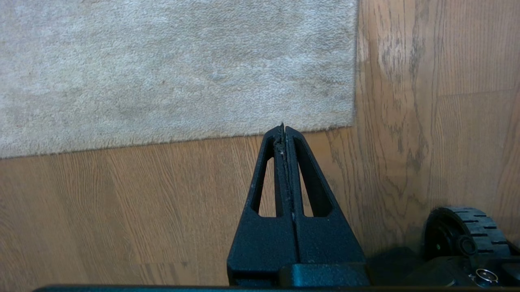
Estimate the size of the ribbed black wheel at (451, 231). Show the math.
Real span ≈ 13.2 cm
Edges: (424, 233), (500, 230)
Apparent span = √((500 − 424)² + (233 − 230)²) = 76 px
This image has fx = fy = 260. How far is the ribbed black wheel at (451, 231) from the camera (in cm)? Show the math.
Depth = focal length × real span / apparent span = 260 × 13.2 / 76 = 45.2 cm
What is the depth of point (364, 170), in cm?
52.1
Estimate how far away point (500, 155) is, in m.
0.50
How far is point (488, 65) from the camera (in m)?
0.45
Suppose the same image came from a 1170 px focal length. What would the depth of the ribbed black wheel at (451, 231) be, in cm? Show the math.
Depth = focal length × real span / apparent span = 1170 × 13.2 / 76 = 203.2 cm
